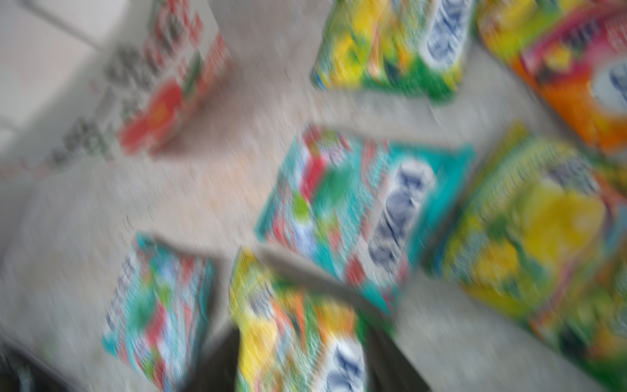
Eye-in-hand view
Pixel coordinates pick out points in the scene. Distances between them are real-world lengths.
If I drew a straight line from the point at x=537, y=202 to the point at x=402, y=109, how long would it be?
~136mm
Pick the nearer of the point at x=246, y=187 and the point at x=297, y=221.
the point at x=297, y=221
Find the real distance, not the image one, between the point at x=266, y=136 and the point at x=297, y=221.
~137mm
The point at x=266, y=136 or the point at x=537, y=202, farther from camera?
the point at x=266, y=136
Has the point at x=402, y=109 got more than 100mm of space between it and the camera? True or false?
true
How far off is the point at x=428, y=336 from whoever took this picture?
~179mm
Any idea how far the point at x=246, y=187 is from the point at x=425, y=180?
~201mm
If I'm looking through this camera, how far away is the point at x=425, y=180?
~170mm
